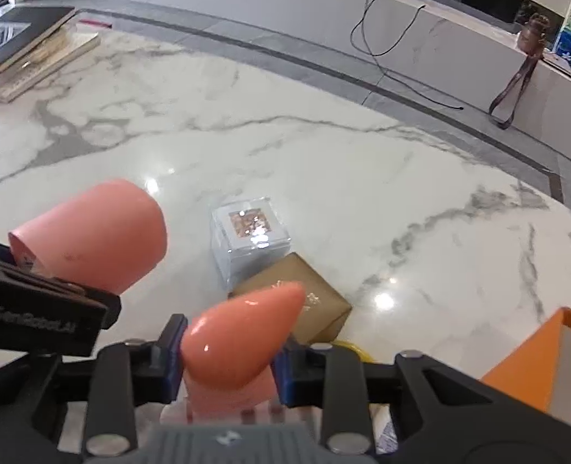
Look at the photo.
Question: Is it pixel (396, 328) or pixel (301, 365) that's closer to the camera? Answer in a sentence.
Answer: That would be pixel (301, 365).

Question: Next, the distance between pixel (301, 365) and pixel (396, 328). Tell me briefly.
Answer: Approximately 22.7 centimeters.

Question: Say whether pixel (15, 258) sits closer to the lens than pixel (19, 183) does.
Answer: Yes.

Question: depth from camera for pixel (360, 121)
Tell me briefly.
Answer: Roughly 49.5 centimeters.

